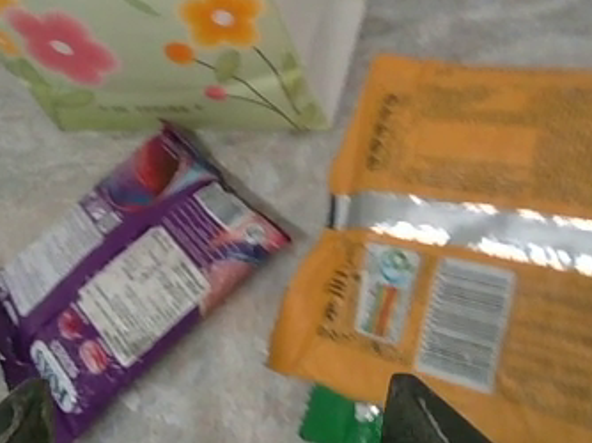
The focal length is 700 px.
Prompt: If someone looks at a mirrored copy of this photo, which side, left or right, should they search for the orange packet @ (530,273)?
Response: Left

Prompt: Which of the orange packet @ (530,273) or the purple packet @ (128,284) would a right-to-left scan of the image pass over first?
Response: The orange packet

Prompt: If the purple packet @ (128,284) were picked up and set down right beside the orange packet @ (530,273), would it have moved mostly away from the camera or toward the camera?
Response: Toward the camera

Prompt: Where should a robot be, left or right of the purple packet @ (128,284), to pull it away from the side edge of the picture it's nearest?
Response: Right

